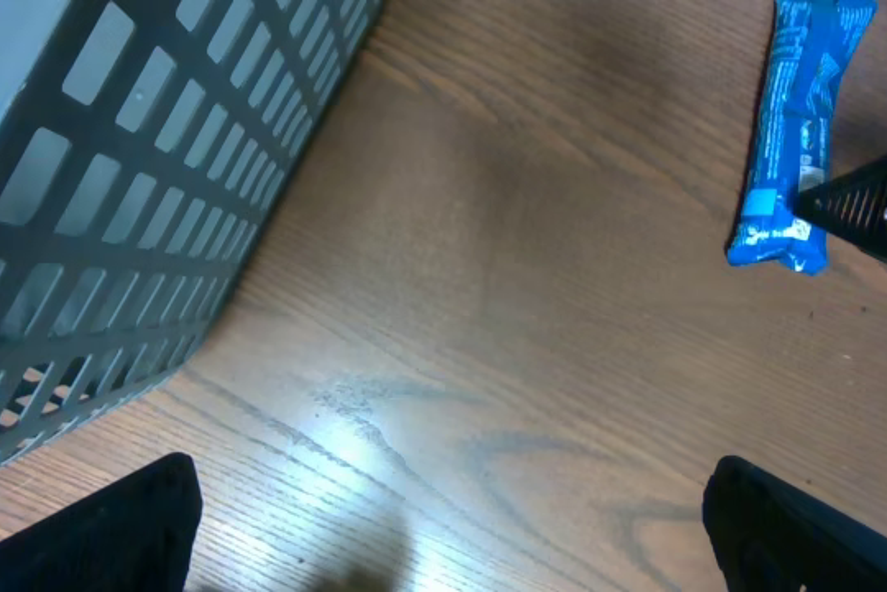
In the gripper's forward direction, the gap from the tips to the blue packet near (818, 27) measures 33 centimetres.
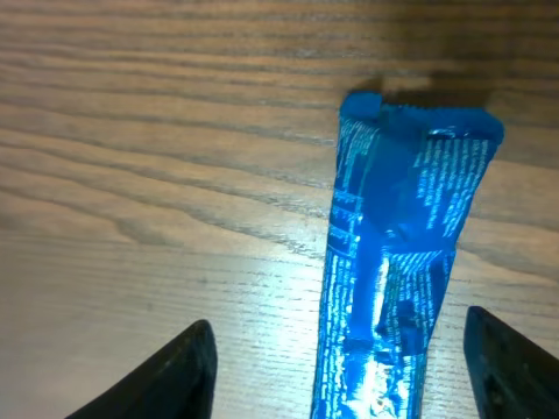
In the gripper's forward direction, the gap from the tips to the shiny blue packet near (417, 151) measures 4 centimetres.
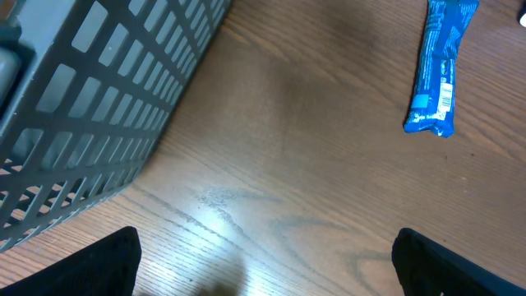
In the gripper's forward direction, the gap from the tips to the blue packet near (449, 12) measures 33 centimetres.
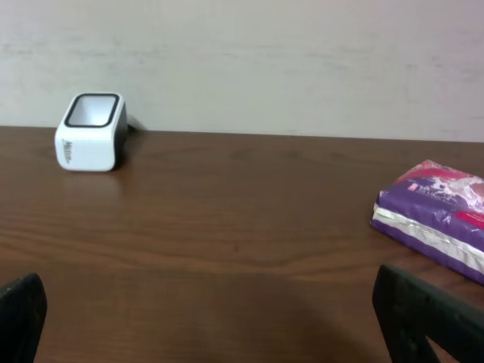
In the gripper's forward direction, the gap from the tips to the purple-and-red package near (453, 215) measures 20 centimetres.
